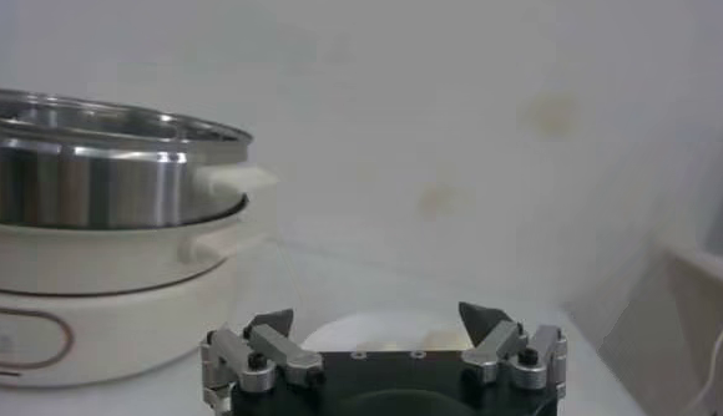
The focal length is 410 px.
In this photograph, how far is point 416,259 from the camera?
73.4cm

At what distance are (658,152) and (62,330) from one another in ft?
2.644

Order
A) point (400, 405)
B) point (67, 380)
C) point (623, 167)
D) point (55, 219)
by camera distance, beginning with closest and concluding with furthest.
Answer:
point (400, 405) < point (55, 219) < point (67, 380) < point (623, 167)

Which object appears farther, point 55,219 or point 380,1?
point 380,1

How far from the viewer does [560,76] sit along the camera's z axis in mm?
655

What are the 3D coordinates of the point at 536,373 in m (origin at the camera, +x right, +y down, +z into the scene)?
(0.062, 0.059, 0.144)

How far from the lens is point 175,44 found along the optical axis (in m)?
0.728

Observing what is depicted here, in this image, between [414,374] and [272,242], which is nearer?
[414,374]

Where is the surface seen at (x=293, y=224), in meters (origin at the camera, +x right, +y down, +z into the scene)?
(-0.125, 0.031, 0.752)

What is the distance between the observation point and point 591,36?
63.9 cm

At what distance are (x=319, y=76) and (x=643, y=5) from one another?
51.0 cm

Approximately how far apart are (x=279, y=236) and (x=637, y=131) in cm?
62.5

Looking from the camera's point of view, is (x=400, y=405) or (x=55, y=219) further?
(x=55, y=219)

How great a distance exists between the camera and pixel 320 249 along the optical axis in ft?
2.469

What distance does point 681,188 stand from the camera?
661 millimetres

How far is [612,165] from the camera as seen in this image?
2.190 ft

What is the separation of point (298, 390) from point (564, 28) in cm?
69.4

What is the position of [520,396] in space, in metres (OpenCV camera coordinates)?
(0.055, 0.065, 0.139)

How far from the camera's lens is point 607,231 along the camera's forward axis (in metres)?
0.686

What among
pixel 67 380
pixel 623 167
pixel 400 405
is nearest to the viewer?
pixel 400 405

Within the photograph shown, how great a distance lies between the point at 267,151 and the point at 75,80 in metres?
0.391

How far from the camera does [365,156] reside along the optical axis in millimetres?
715

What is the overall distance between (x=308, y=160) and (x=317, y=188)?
53mm
